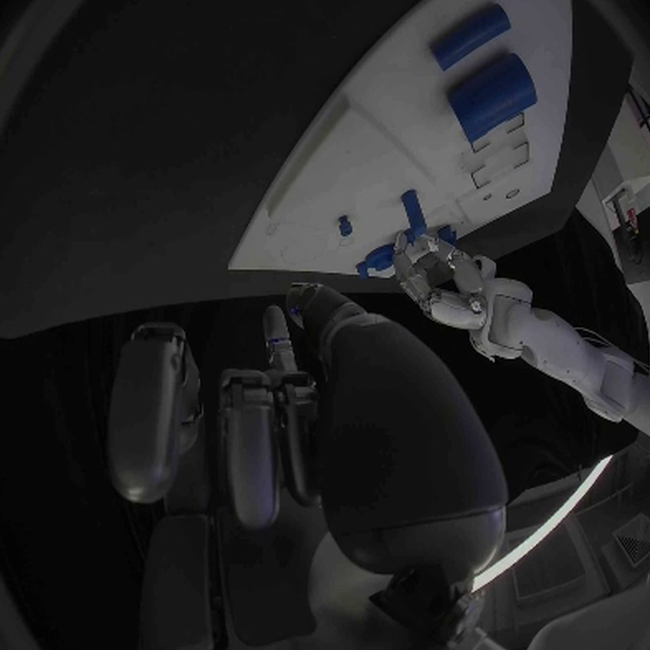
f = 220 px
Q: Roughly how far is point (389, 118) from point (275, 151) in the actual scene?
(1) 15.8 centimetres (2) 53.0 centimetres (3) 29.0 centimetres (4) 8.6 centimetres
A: (4)
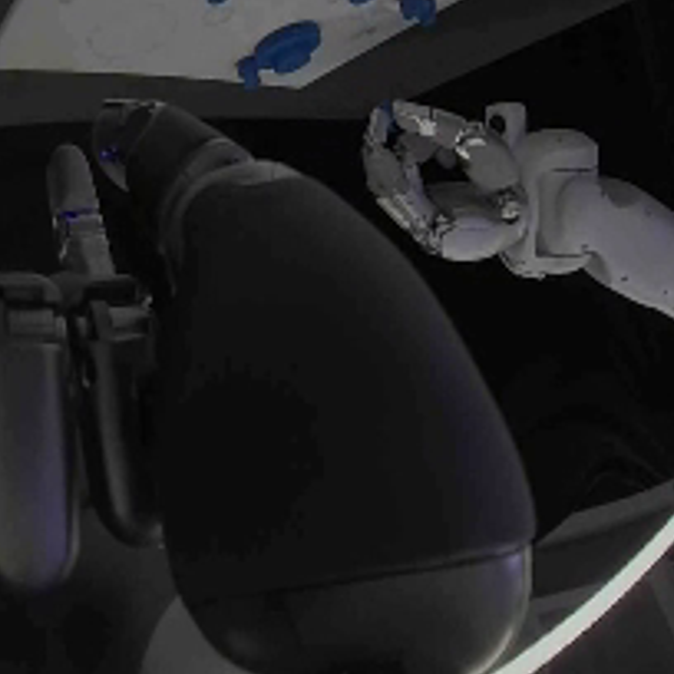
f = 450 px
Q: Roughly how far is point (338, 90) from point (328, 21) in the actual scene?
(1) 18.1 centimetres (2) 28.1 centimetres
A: (2)
